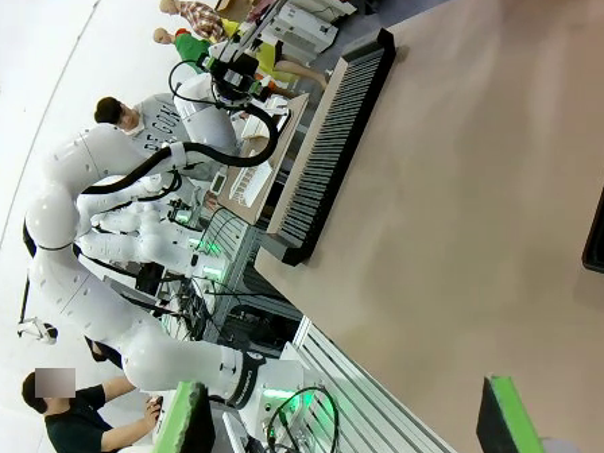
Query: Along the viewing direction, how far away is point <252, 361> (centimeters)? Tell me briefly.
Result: Looking through the camera, point <252, 361> is about 100 centimeters away.
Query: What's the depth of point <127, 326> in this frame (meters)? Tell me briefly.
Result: In this image, the depth of point <127, 326> is roughly 0.90 meters.
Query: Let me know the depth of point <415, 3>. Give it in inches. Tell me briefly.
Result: The camera is separated from point <415, 3> by 120 inches.
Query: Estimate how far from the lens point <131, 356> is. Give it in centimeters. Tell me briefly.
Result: From where the picture was taken, point <131, 356> is about 90 centimeters away.
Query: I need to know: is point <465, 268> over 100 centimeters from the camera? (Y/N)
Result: N
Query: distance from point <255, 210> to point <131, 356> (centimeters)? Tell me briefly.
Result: The distance separating point <255, 210> and point <131, 356> is roughly 119 centimeters.
